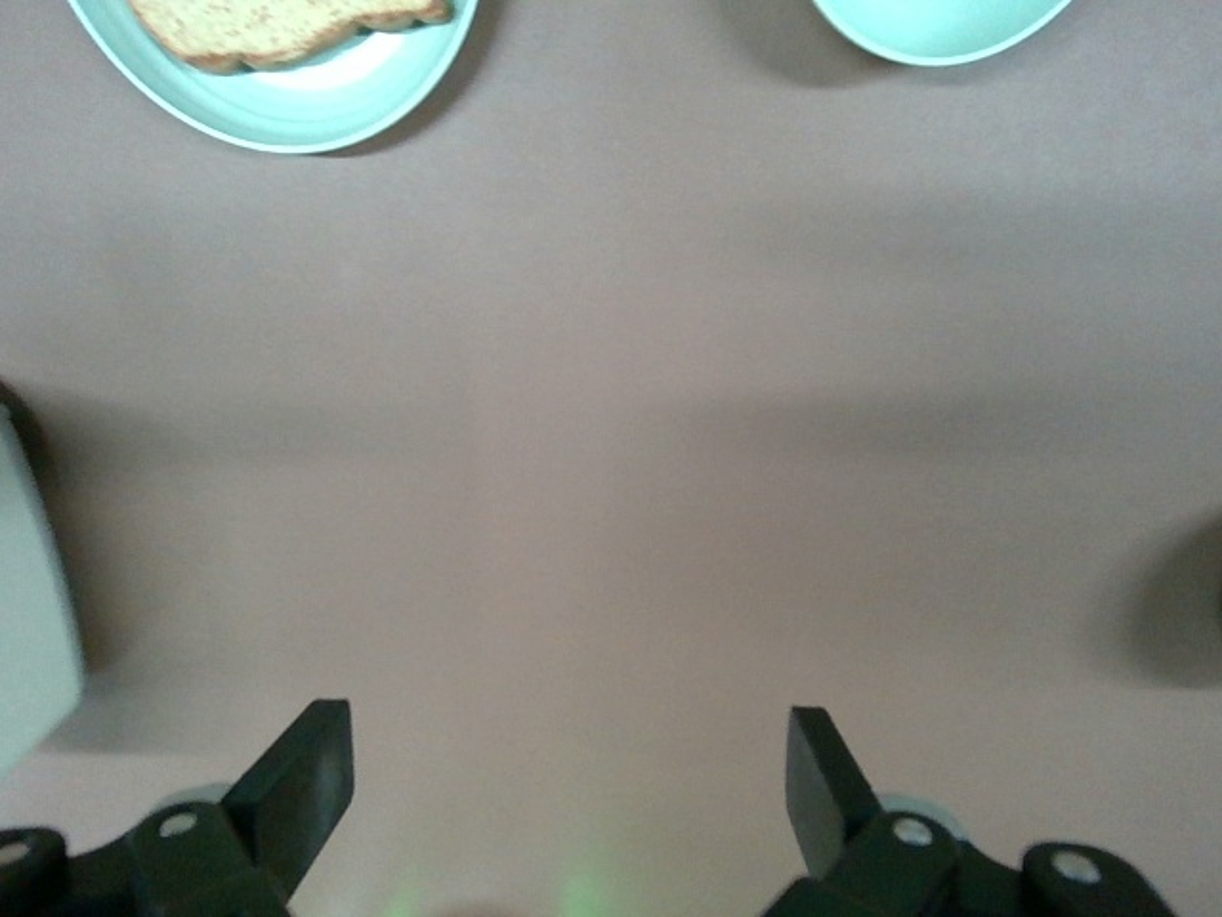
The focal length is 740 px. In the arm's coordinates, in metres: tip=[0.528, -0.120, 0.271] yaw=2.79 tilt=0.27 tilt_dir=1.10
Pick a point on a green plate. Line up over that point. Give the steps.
Green plate: pixel (287, 107)
Going straight down, the gripper lands at: (613, 406)
Offset right in the image ≈ -0.158 m
Offset up in the image ≈ 0.157 m
Image right, in the arm's axes = (cos(yaw), sin(yaw)) = (cos(2.79), sin(2.79)) = (-0.939, 0.344)
Image up, in the arm's axes = (-sin(yaw), cos(yaw)) = (-0.344, -0.939)
Move = offset right × image right + offset up × image up = -0.158 × (-0.939, 0.344) + 0.157 × (-0.344, -0.939) = (0.094, -0.202) m
New position = tip + move = (0.528, -0.120) + (0.094, -0.202) = (0.622, -0.322) m
Length of the move = √(0.094² + (-0.202)²) = 0.223 m
Already lined up (within 0.02 m)? 0.223 ≥ 0.02, so no
